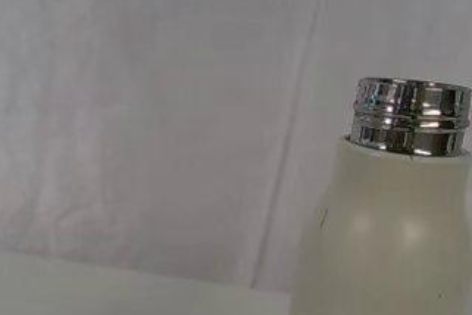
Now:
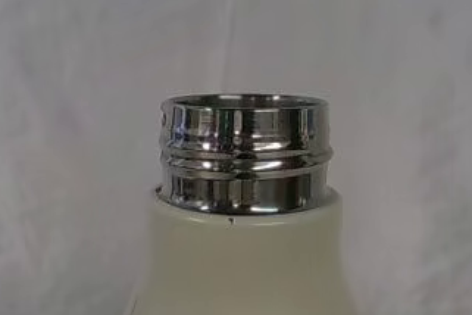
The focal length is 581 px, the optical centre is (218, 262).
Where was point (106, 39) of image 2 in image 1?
[199, 24]
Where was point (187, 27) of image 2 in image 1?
[273, 19]
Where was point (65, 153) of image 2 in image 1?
[150, 123]
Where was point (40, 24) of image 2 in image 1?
[141, 6]
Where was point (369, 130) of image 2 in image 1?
hidden
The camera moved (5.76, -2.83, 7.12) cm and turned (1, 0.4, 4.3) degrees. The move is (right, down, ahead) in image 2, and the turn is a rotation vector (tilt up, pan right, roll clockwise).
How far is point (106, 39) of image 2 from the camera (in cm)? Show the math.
Same point in image 1: (199, 24)
Lens distortion: small
With the camera's turn undone = (199, 24) rotated by (-1, -0.4, -4.3) degrees = (178, 38)
Disparity in x = 178 - 106 = 72 px
Pixels from centre = 178 - 218 = -40 px
Depth = (focal length * move right - pixels from centre * move ahead) / disparity = (581 * 5.76 - (-40) * 7.12) / 72 = (3346.56 - (-284.8)) / 72 = 3631.36 / 72 = 50.4 cm
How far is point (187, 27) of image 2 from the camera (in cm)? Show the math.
Same point in image 1: (273, 19)
Lens distortion: small
With the camera's turn undone = (273, 19) rotated by (-1, -0.4, -4.3) degrees = (251, 28)
Disparity in x = 251 - 187 = 64 px
Pixels from centre = 251 - 218 = 33 px
Depth = (focal length * move right - pixels from centre * move ahead) / disparity = (581 * 5.76 - 33 * 7.12) / 64 = (3346.56 - 234.96) / 64 = 3111.6 / 64 = 48.6 cm
